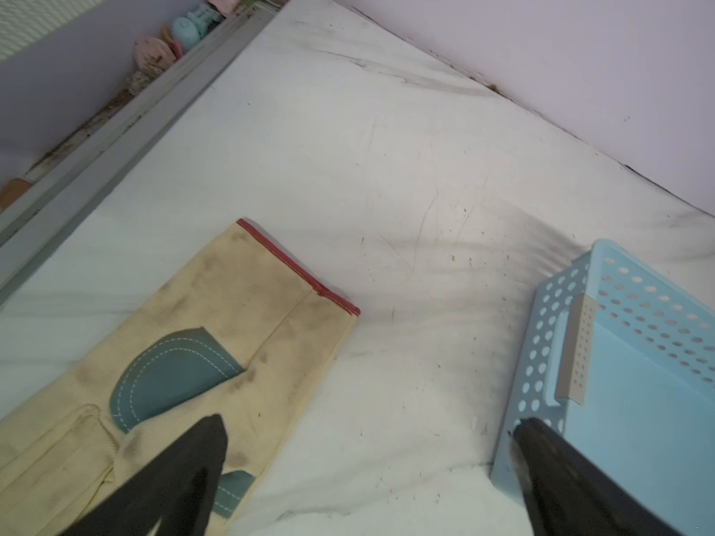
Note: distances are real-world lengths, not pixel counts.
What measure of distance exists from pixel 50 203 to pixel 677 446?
60.4 centimetres

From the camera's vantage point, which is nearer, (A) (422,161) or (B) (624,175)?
(A) (422,161)

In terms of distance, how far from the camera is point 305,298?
0.244 meters

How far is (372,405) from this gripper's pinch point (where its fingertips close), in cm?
15.2

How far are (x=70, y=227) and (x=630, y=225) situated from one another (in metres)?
0.615

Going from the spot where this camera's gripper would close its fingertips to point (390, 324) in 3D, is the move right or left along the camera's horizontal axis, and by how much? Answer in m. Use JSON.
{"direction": "right", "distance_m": 0.024}

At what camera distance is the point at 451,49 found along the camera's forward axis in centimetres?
41.4

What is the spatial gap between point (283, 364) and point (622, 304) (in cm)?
32.0

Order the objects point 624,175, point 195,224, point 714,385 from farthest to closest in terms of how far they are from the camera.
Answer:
1. point 624,175
2. point 714,385
3. point 195,224

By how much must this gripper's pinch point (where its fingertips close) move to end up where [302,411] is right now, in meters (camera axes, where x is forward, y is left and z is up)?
(0.123, 0.044, -0.047)

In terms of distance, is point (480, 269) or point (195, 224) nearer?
point (195, 224)

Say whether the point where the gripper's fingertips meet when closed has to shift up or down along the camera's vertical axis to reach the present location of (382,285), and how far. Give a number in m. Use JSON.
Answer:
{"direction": "up", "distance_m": 0.034}

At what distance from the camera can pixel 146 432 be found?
0.185m

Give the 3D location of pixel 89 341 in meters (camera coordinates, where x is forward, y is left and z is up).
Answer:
(0.214, 0.181, -0.047)

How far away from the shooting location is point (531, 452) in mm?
84

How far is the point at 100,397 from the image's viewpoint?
19.4 centimetres

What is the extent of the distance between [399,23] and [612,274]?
1.315 ft

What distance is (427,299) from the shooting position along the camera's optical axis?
0.925 feet

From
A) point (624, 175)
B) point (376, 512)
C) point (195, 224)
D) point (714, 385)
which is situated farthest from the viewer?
point (624, 175)

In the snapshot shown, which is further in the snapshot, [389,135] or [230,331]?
[389,135]

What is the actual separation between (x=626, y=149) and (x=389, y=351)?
460 mm

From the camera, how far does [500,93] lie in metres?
0.432

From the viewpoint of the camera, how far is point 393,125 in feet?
1.171

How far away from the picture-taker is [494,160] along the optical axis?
375 mm

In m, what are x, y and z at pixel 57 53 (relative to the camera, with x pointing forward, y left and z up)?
(0.271, 0.257, 0.173)

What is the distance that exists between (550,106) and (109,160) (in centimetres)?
53.0

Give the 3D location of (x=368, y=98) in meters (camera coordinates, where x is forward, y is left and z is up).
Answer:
(0.363, -0.014, 0.193)
